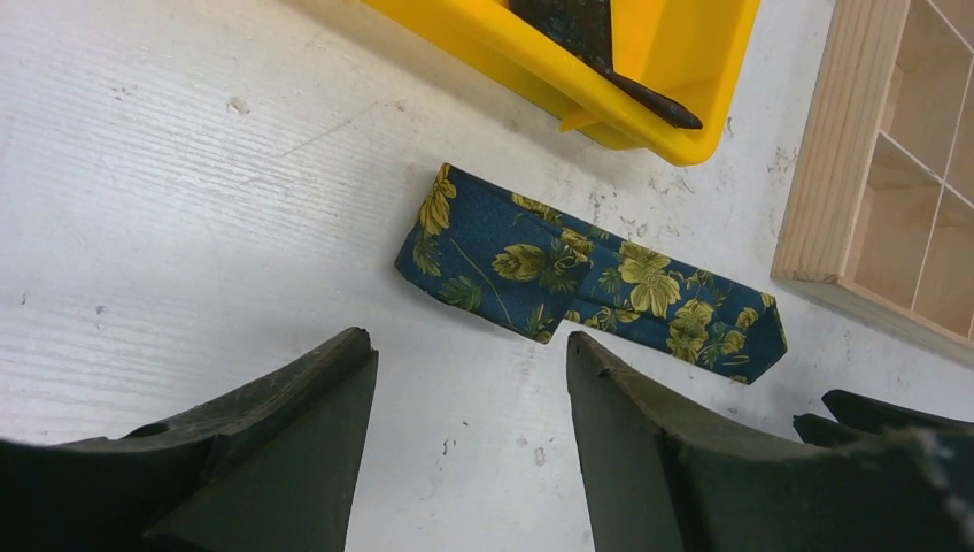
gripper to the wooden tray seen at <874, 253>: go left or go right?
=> right
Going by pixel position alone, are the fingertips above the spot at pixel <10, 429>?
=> yes
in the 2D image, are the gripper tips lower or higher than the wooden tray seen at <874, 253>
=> lower
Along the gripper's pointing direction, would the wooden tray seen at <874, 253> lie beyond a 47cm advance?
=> no
